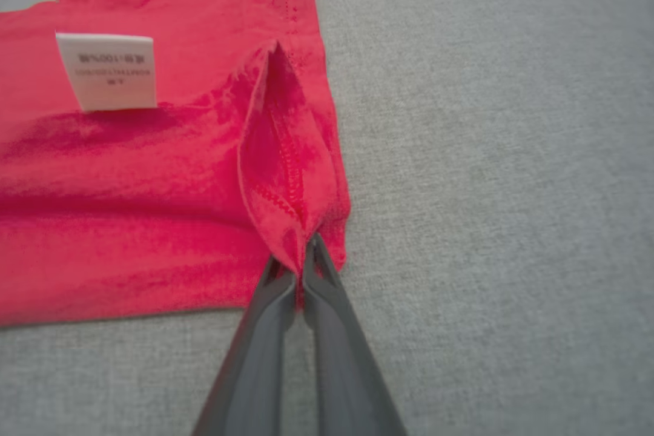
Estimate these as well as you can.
Verify: width of the small white care label @ column 106, row 59 > 0.9 in? yes
